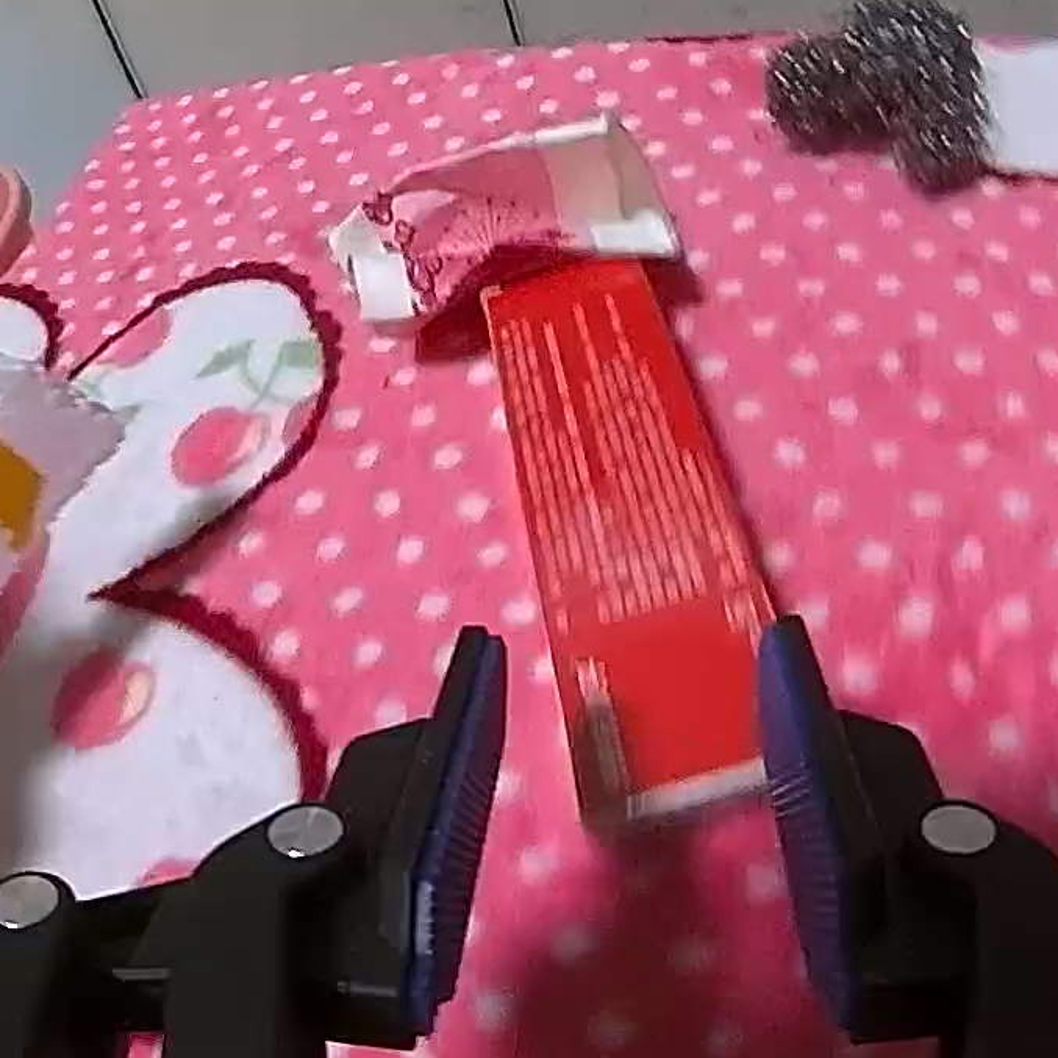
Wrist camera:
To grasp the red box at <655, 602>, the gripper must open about 4 cm.
